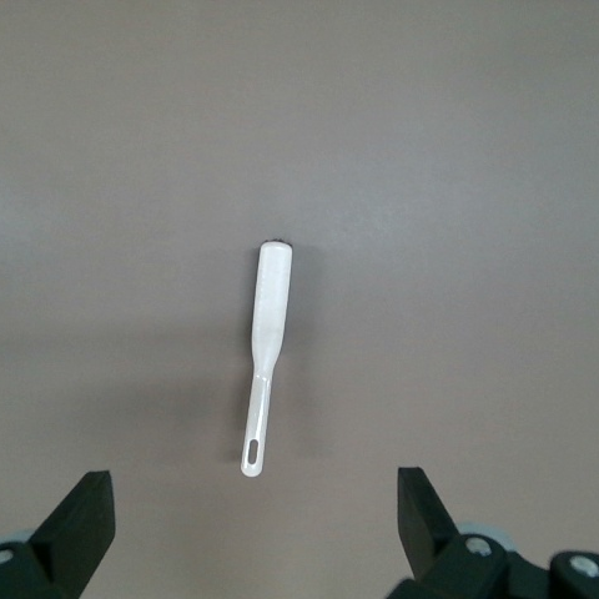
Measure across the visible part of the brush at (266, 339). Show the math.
Real span ≈ 27.5 cm
Edge pixels: (253, 476), (277, 241)
Span in pixels = √((277 − 253)² + (476 − 241)²) = 236 px
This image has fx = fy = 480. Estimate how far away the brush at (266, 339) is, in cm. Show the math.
Distance from the camera = focal length × real span / span in pixels = 480 × 27.5 / 236 = 55.9 cm
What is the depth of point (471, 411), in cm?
63.3
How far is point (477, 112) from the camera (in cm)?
59.4
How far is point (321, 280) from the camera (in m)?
0.619
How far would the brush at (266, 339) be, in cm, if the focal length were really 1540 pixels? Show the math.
Distance from the camera = focal length × real span / span in pixels = 1540 × 27.5 / 236 = 179.4 cm
